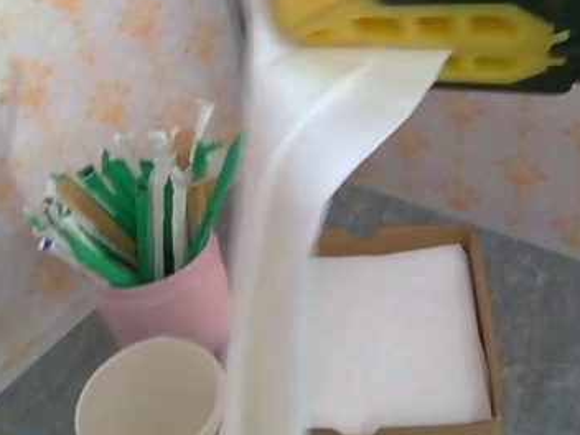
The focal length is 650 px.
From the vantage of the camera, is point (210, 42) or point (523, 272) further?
point (210, 42)

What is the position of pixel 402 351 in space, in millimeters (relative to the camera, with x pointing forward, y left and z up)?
(545, -97, -115)

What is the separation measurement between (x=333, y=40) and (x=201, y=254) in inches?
14.46

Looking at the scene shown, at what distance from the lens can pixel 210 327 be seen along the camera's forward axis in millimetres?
530

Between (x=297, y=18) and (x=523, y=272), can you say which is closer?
(x=297, y=18)

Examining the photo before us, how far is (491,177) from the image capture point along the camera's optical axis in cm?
72.5

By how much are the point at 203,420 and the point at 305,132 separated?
269mm

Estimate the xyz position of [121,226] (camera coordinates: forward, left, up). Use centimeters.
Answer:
(54.0, 13.8, -0.8)

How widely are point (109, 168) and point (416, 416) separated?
0.311 metres

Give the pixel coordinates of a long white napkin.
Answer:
[259,386]

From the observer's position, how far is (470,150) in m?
0.722

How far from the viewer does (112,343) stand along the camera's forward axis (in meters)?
0.650

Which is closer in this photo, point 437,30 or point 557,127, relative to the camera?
point 437,30

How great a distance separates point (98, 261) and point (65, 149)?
0.243 meters

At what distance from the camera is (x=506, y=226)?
68.8cm

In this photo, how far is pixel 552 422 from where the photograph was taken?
1.659 ft

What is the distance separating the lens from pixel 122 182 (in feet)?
1.757

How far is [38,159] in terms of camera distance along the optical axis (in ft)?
2.099
